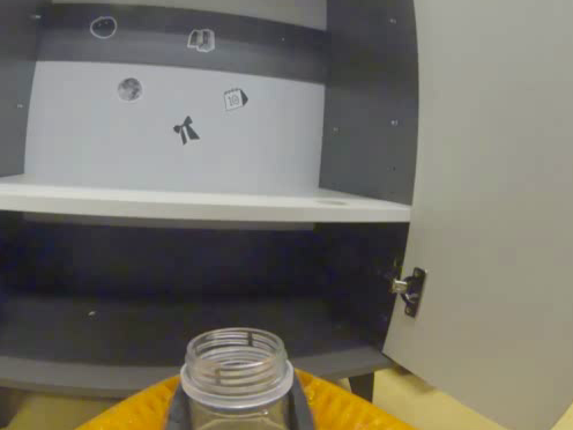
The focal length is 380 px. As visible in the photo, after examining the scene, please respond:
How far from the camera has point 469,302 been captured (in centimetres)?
31.7

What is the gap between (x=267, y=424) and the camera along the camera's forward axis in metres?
0.114

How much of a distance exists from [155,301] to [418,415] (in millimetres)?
476

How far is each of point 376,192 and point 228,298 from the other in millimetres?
298

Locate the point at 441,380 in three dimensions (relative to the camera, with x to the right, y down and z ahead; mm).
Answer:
(169, 199, 331)

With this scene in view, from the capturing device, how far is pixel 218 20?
554 mm

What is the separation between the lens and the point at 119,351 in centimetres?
38.0

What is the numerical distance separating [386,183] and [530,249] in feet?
0.784

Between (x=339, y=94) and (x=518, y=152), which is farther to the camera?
(x=339, y=94)

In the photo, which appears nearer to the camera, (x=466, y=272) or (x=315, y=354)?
(x=466, y=272)

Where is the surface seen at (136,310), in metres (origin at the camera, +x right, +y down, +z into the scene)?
(-0.213, 0.162, 0.491)

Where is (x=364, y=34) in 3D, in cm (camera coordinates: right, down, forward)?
(13.0, -31.1, 49.9)

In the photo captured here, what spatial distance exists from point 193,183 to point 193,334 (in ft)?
0.947

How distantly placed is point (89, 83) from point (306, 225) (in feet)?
1.491

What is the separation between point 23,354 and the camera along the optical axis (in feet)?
1.026

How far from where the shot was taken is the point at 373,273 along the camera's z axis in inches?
18.43

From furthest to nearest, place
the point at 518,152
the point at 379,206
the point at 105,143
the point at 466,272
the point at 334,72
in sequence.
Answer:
the point at 334,72 > the point at 105,143 > the point at 379,206 > the point at 466,272 > the point at 518,152

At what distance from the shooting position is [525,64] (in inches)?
9.74

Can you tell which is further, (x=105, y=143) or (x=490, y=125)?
(x=105, y=143)

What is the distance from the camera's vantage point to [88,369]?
330 millimetres

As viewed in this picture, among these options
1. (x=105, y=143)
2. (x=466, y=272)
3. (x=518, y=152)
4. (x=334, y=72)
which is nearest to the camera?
(x=518, y=152)

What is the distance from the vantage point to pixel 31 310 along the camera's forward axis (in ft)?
1.349

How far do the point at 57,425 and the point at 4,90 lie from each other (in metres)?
0.505
